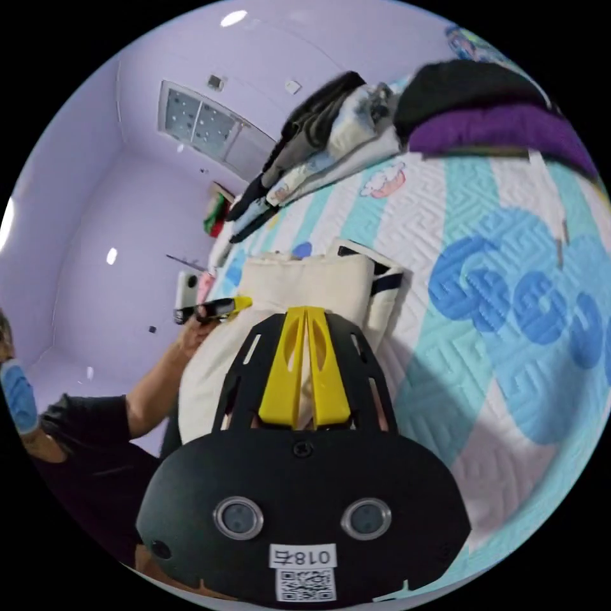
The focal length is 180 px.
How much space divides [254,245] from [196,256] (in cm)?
244.8

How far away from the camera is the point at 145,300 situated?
2090 millimetres

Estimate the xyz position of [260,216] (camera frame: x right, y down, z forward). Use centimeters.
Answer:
(-14.9, -29.6, 55.1)

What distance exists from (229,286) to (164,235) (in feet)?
8.49

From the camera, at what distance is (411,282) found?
153 millimetres

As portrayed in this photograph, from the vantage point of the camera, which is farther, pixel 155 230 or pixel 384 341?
pixel 155 230

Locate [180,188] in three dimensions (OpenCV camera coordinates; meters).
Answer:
(-1.906, -1.806, 2.034)

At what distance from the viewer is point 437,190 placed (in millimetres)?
154

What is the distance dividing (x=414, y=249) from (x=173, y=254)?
118.47 inches

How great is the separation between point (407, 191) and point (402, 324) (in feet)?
0.58

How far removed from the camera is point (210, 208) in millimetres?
2183

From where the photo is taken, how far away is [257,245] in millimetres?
520

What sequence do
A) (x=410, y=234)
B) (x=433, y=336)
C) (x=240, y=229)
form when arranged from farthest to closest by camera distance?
(x=240, y=229), (x=410, y=234), (x=433, y=336)

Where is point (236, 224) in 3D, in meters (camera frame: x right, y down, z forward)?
(-0.279, -0.333, 0.668)

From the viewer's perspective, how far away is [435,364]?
113 millimetres

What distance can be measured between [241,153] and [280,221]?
6.099 feet

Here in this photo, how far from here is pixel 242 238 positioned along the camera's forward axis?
68.4cm

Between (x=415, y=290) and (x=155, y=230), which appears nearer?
(x=415, y=290)

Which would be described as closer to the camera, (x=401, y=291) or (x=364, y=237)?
(x=401, y=291)

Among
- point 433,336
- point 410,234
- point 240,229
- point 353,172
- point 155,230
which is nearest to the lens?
point 433,336

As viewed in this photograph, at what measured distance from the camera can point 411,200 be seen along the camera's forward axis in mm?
179

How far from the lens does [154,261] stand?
2082 millimetres

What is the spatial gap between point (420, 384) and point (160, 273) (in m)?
3.09
